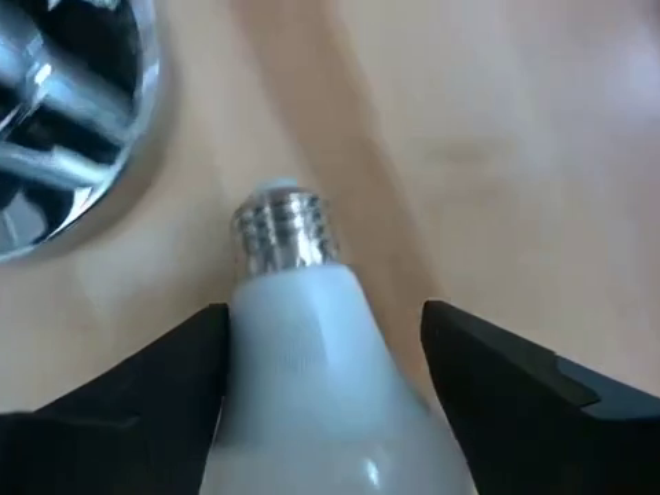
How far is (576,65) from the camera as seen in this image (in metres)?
0.13

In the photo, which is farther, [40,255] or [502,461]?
[40,255]

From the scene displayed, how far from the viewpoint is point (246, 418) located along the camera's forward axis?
0.300ft

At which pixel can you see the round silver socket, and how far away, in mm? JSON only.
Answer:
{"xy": [8, 124], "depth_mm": 107}

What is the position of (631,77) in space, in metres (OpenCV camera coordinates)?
(0.087, -0.049, 0.136)

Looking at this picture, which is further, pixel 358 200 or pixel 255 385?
pixel 358 200

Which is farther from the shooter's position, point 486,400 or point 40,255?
point 40,255

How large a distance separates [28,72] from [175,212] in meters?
0.05

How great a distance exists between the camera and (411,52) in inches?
5.14

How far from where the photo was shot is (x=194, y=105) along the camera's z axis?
0.13 m

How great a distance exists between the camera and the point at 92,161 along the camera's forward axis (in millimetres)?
114

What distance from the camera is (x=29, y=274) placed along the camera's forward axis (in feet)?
0.40

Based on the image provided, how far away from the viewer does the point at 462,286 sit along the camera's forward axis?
0.13 m

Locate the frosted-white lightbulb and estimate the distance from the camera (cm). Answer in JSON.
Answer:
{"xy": [297, 359], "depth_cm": 9.3}

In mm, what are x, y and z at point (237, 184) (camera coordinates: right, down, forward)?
(-27, -18, 127)

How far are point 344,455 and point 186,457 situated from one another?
30 mm

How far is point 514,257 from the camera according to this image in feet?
0.44

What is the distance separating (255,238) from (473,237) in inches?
2.56

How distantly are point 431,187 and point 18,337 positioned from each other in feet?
0.41
